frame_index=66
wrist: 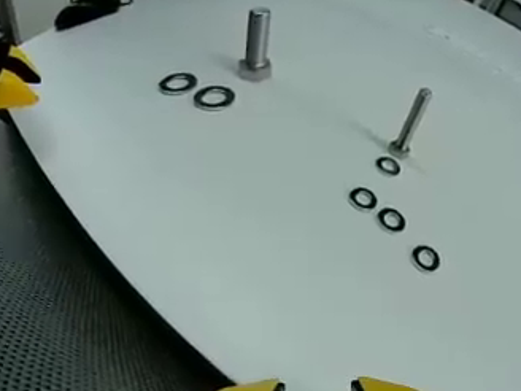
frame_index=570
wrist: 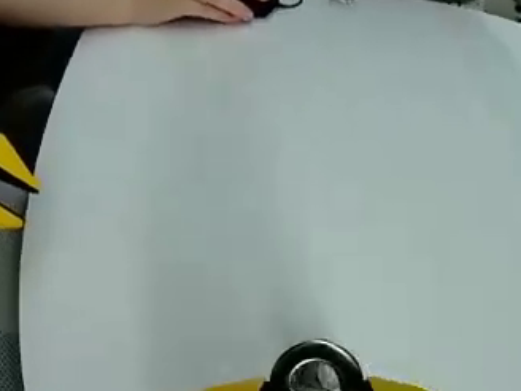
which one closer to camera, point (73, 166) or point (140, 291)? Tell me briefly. The nearer one is point (140, 291).
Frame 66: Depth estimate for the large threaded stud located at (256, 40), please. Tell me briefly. Approximately 284 mm.
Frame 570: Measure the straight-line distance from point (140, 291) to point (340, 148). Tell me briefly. They're about 175 mm apart.
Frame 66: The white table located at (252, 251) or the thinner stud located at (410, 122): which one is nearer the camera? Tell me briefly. The white table.
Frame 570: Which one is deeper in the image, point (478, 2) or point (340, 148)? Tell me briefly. point (478, 2)
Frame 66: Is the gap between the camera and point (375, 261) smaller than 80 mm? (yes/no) no
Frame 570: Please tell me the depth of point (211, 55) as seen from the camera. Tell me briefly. Point (211, 55) sits about 304 mm away.
